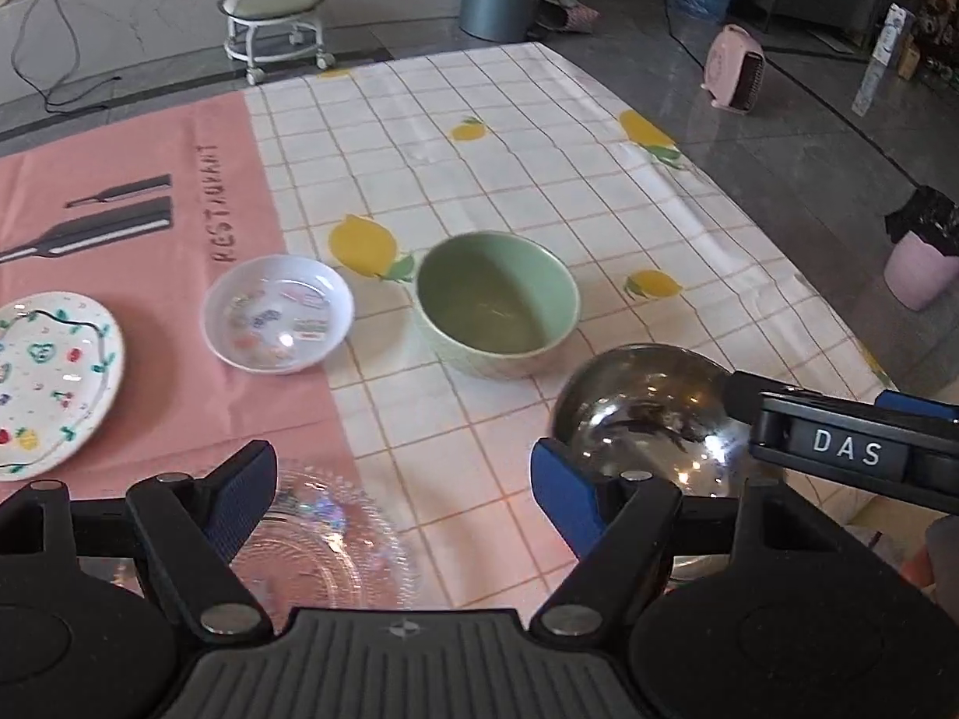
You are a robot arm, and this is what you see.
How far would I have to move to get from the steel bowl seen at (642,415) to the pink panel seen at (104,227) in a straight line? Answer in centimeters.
42.0 cm
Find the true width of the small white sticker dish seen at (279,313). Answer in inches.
3.9 in
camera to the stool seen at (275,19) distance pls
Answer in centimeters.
134.9 cm
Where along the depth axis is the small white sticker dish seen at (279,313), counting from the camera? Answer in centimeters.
38.1 cm
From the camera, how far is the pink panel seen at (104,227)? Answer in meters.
0.434 m
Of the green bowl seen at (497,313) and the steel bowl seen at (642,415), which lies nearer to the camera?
the steel bowl
